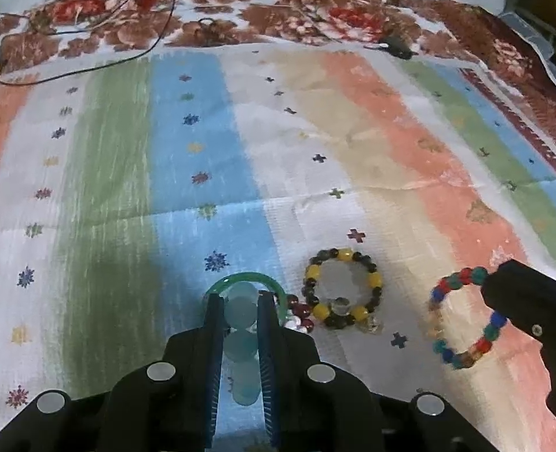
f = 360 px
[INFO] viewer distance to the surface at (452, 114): 58.1 centimetres
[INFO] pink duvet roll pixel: pink duvet roll not found
